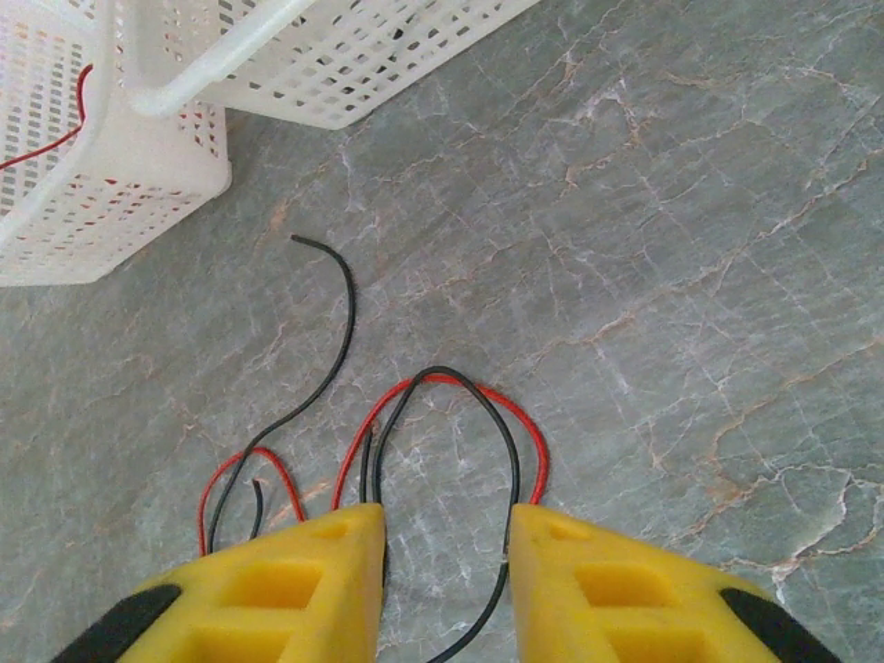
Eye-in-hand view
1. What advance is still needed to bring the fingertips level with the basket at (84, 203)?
That'd be 9.8 in.
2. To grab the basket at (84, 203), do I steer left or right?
The answer is left.
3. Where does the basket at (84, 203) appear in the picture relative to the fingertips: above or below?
In the picture, the basket at (84, 203) is above the fingertips.
